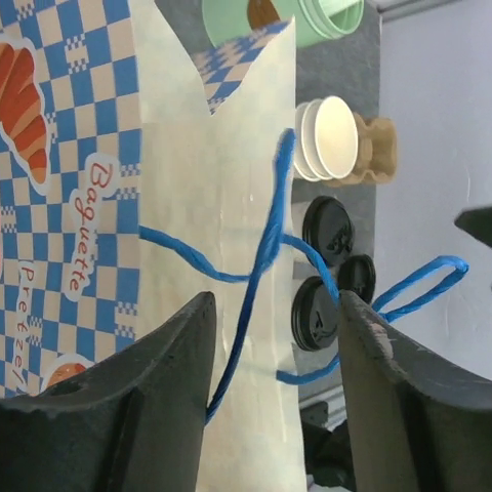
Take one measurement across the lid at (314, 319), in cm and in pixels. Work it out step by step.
Physical size ≈ 8.5 cm
Edges: (314, 277), (314, 351)
Apparent size = 351 − 277 = 74 px
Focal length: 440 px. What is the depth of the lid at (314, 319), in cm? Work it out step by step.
Distance from the camera = focal length × physical size ÷ apparent size = 440 × 8.5 ÷ 74 = 50.5 cm
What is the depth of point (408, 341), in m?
0.100
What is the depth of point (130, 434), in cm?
6.4
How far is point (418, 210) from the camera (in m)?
0.862
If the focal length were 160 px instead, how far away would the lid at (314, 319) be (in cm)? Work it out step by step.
Distance from the camera = focal length × physical size ÷ apparent size = 160 × 8.5 ÷ 74 = 18.4 cm
